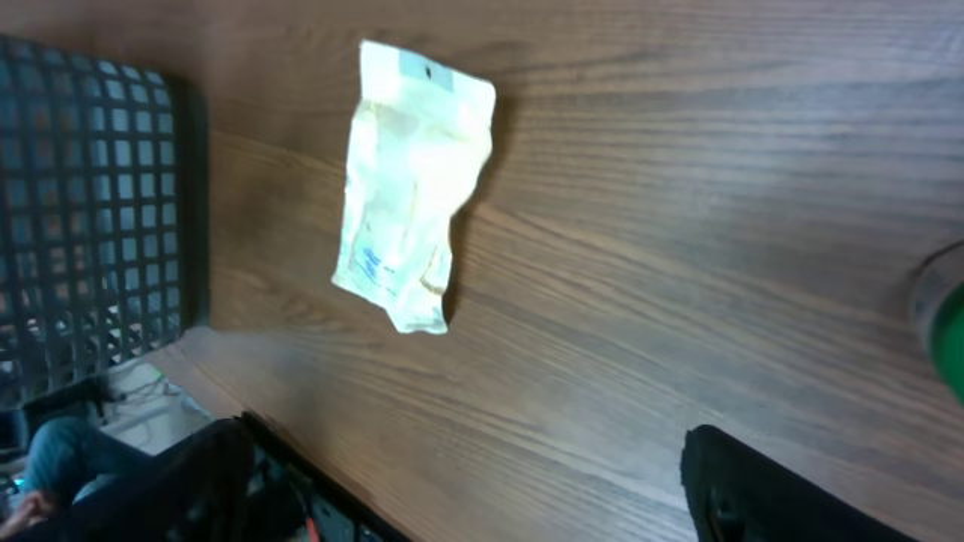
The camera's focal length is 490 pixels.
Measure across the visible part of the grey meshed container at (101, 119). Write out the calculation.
Real size: about 34.4 cm
Opposite edges: (103, 60), (103, 371)
Apparent size = 371 - 60 = 311 px
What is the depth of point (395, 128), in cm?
39.4
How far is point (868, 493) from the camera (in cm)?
27.2
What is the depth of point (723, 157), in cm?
28.5
